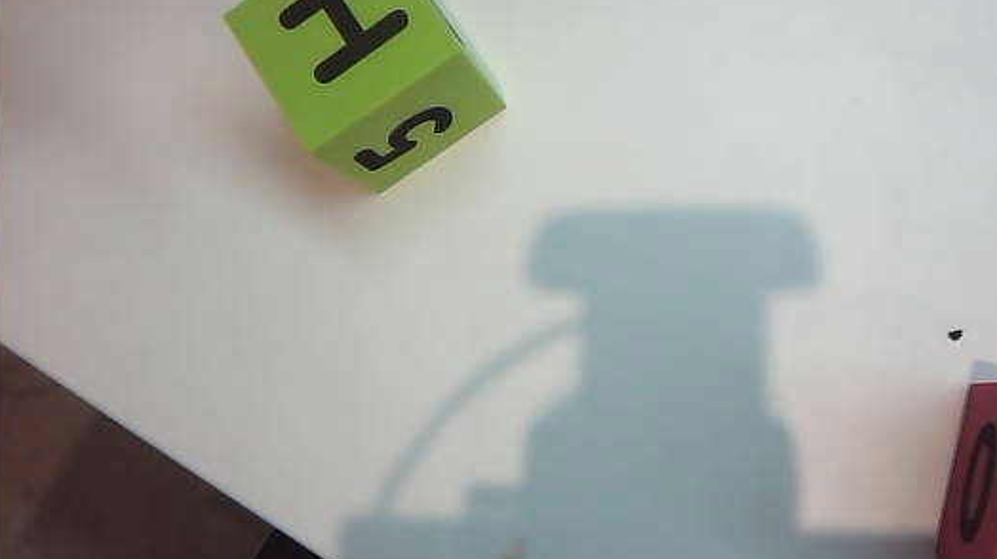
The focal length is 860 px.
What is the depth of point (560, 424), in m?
0.266
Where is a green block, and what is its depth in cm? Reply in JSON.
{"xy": [375, 82], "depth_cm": 23.8}
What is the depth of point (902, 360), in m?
0.256
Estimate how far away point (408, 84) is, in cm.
23.7
